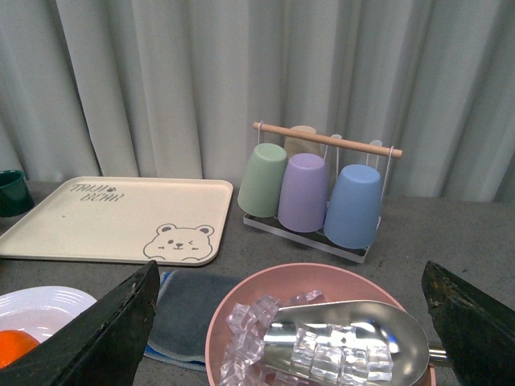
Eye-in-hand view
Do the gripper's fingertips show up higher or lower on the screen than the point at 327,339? higher
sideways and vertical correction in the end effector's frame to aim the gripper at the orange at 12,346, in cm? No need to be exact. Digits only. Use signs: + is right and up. [-26, -23]
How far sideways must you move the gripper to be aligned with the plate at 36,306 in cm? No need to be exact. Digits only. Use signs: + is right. -30
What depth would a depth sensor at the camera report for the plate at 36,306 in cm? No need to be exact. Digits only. 41
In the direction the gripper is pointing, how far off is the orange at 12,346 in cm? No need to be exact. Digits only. 13
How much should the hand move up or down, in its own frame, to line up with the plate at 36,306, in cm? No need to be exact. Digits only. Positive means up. -26
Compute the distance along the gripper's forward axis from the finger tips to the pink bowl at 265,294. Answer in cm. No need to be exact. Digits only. 18
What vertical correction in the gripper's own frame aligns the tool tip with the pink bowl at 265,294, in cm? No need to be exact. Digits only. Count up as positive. -21
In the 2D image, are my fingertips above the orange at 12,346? yes
